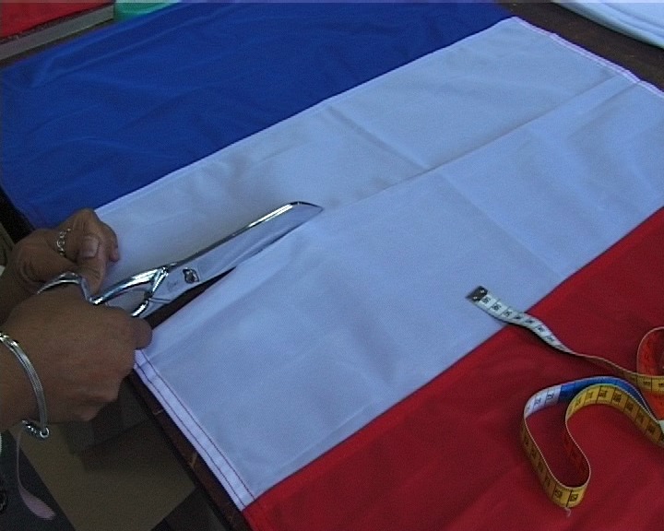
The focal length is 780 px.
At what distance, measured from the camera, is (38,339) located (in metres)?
0.58

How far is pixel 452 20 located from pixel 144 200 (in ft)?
1.69

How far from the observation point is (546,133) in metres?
0.87

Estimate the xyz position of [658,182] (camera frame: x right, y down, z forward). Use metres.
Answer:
(0.34, -0.09, 0.82)

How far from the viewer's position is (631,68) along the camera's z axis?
3.25 ft

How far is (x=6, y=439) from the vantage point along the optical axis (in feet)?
4.14

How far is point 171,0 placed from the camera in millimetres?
1093

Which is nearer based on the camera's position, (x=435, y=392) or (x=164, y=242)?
(x=435, y=392)

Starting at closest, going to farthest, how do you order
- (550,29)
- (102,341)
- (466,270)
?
(102,341), (466,270), (550,29)

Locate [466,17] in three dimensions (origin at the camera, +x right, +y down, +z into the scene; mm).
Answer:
(184, -341, 1069)

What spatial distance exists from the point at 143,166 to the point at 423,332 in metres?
0.38

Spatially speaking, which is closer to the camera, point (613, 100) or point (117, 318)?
point (117, 318)

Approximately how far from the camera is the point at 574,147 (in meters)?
0.86

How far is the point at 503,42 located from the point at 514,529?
687 millimetres

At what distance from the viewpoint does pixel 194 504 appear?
889 mm

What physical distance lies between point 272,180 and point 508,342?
1.01 feet

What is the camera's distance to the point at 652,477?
56 centimetres

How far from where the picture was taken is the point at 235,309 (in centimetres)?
68

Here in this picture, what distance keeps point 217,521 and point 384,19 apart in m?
0.72

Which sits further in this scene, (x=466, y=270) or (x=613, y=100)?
(x=613, y=100)

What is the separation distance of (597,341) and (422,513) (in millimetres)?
224

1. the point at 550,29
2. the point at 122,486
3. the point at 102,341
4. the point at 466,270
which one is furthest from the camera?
the point at 550,29

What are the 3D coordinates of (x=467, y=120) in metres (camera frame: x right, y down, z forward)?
(0.16, -0.17, 0.90)
